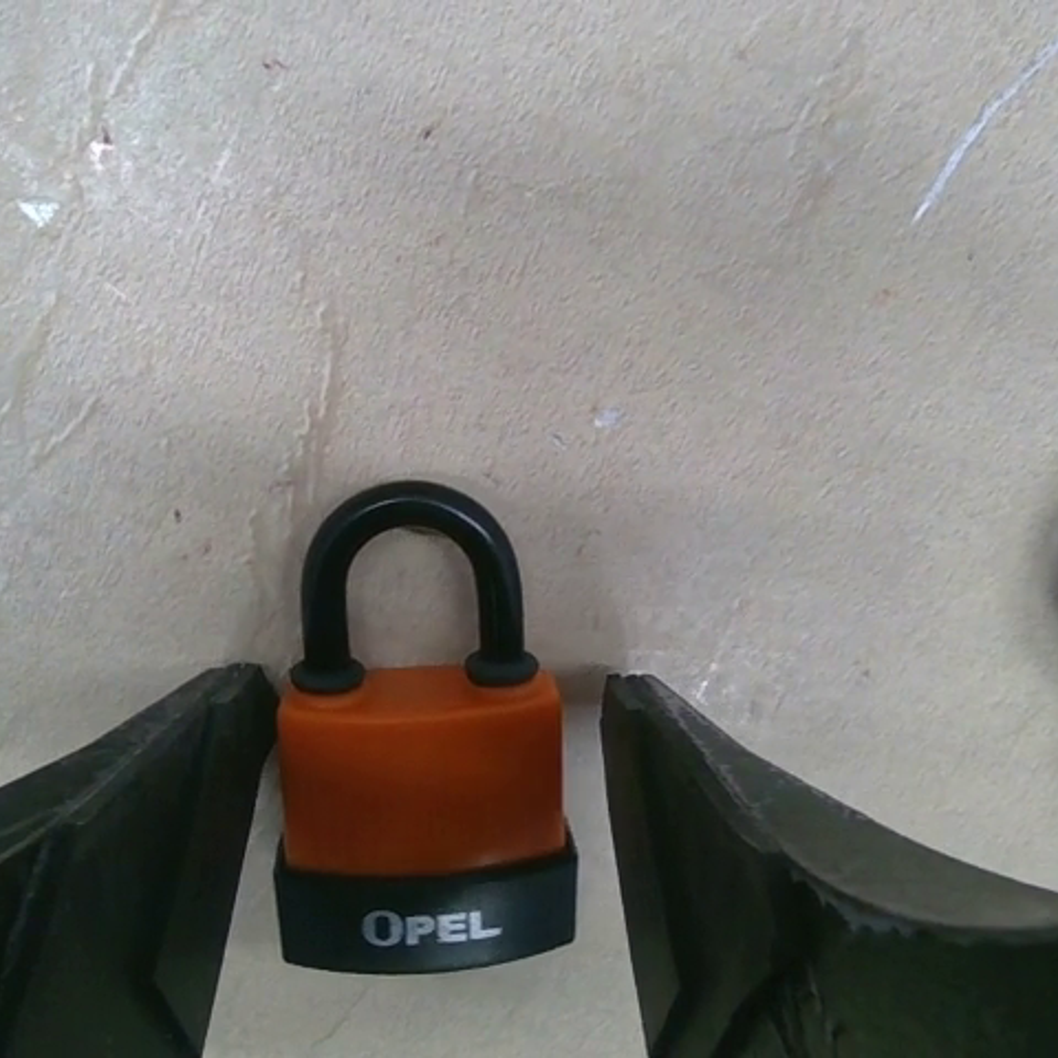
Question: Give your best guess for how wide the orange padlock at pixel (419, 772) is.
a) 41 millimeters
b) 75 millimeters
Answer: a

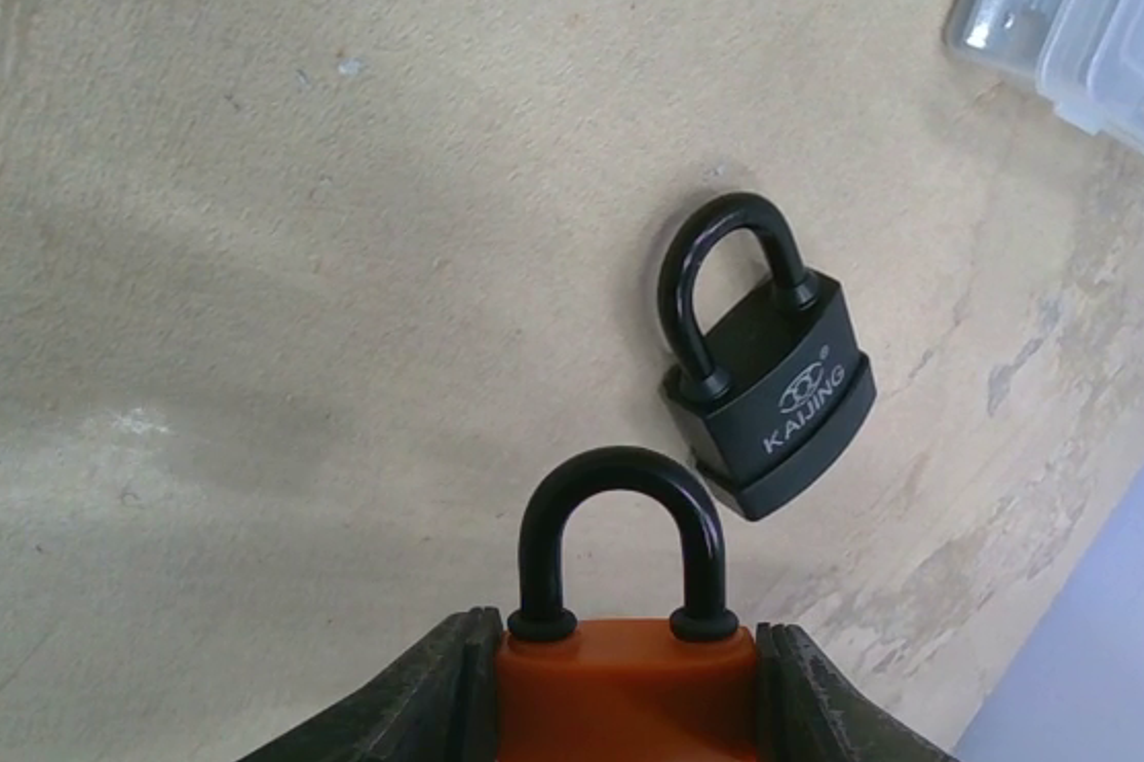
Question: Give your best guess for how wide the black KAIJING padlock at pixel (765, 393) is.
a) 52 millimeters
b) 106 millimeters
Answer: a

